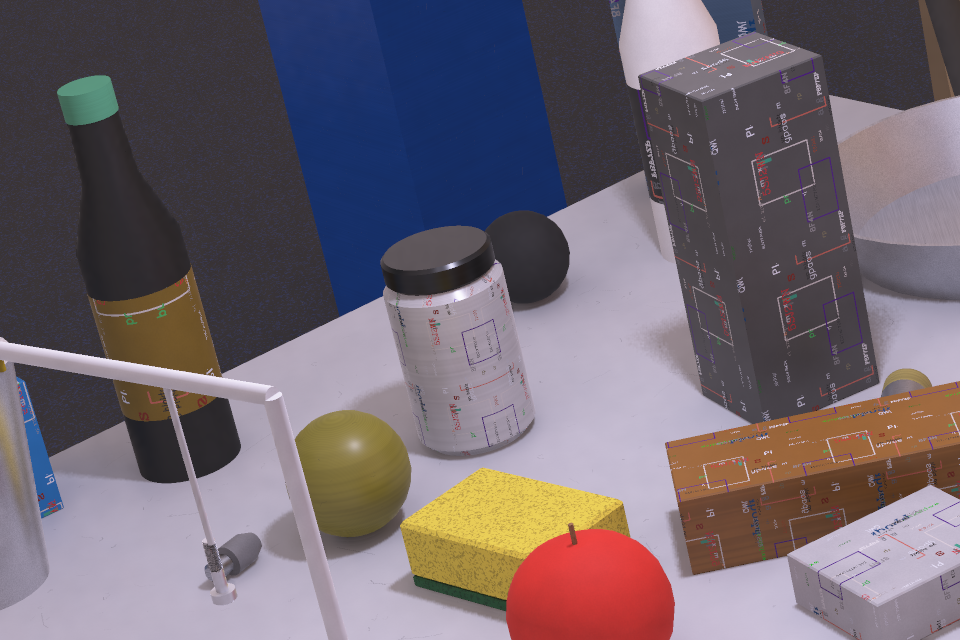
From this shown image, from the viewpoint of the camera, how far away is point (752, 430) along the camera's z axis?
141.3 cm

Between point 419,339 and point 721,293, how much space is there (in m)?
0.165

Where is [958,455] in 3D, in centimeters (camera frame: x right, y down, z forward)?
(23.0, 6.5, 135.7)

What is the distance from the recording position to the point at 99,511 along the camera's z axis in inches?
62.58

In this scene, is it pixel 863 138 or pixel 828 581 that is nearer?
pixel 828 581

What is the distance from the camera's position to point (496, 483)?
1.431 meters

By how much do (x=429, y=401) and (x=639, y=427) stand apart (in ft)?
0.378

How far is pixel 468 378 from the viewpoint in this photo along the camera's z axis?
1.528 m

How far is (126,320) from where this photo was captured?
1.563m

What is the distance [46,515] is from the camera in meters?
1.598

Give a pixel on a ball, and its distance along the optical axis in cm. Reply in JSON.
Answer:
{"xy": [529, 254], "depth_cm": 169.4}

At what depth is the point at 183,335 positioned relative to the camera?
5.163ft

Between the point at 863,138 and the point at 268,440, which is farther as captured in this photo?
the point at 863,138

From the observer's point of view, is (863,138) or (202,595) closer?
(202,595)

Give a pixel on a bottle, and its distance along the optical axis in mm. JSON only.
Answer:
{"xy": [143, 292], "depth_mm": 1556}

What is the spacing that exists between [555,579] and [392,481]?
0.216m

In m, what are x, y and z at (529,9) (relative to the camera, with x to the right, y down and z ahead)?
(0.091, -0.568, 5.174)

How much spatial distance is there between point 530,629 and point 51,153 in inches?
151.27

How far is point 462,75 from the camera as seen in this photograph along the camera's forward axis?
3689 mm
